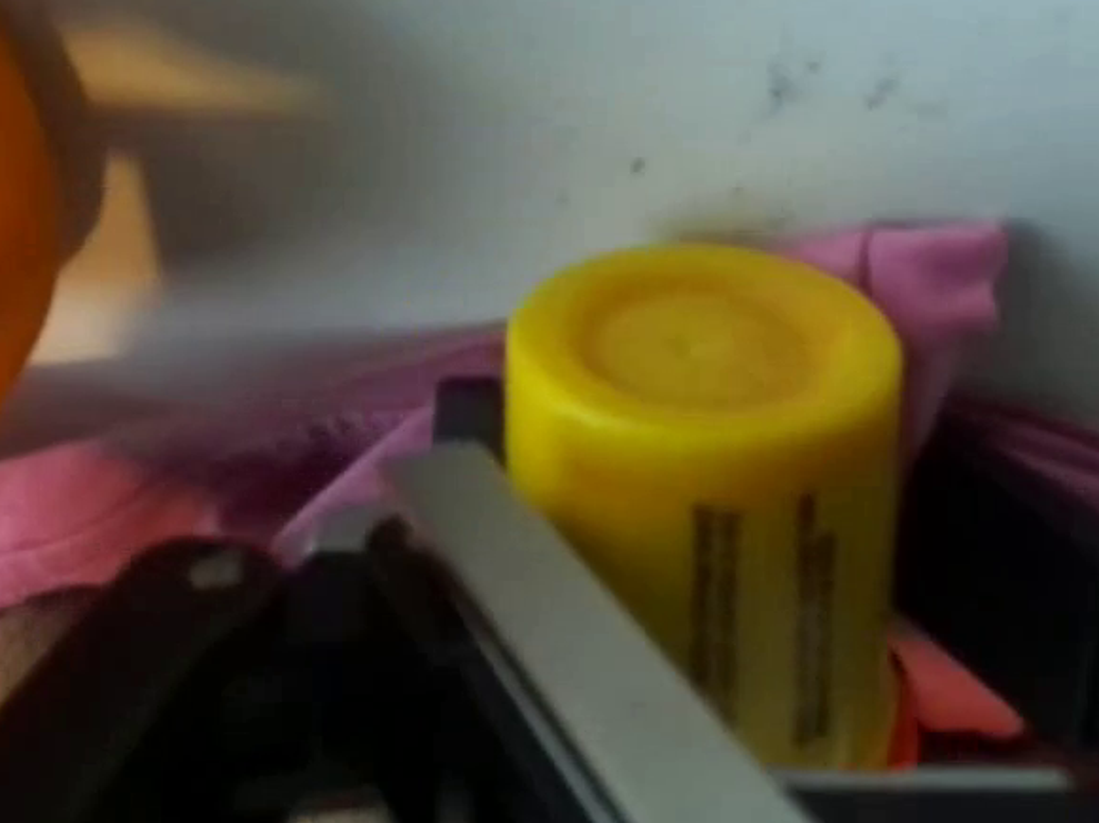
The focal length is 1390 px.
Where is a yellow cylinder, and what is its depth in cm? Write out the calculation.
Location: (706, 492)
Opposite edges: (526, 502), (899, 508)
Span in the image = √((899 - 526)² + (508 - 502)²) = 373 px
Physical span ≈ 3.5 cm
Distance = focal length · physical span / span in the image = 1390 · 3.5 / 373 = 13.0 cm
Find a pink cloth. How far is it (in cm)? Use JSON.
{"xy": [34, 526], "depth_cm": 16.7}
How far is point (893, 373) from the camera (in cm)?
12.4
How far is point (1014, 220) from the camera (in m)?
0.139
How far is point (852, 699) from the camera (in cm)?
13.3
